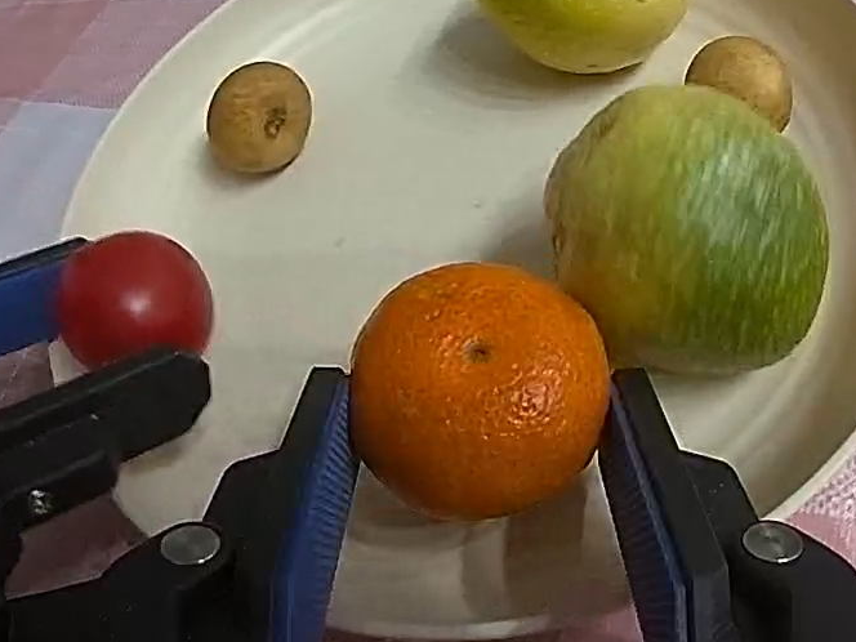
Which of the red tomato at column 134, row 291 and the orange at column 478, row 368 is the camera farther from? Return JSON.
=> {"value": "red tomato"}
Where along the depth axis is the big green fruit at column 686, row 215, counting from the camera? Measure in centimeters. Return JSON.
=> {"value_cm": 11.8}
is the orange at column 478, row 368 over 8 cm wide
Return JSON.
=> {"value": false}
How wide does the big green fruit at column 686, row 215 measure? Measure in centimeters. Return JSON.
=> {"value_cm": 4.6}
